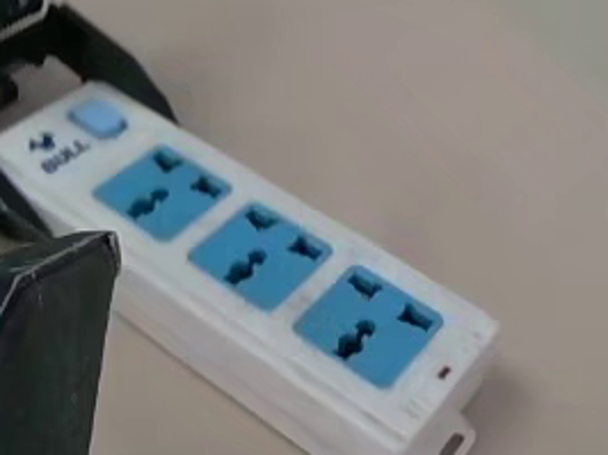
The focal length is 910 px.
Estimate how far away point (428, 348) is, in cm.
26.0
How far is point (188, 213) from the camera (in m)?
0.289
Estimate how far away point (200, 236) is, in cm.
28.2
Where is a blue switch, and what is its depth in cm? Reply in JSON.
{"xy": [99, 117], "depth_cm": 31.5}
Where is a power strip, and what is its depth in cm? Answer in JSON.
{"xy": [293, 312], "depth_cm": 26.4}
